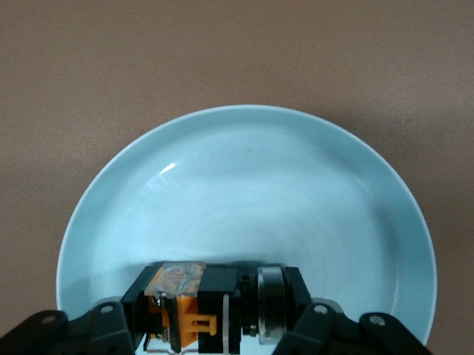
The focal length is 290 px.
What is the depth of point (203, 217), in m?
0.147
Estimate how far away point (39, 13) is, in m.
0.141
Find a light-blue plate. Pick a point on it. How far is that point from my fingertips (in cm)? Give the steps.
Where the fingertips would meet: at (221, 289), depth ≈ 16.4 cm
Light-blue plate: at (269, 184), depth ≈ 14.5 cm
Ahead = object depth - fingertip depth = 14.5 - 16.4 = -1.9 cm
Right of the fingertips ≈ 2.5 cm
Down from the fingertips ≈ -6.0 cm
Distance = √(ahead² + right² + down²) = √((-1.9)² + 2.5² + (-6.0)²) = 6.8 cm
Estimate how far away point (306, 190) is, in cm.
14.6
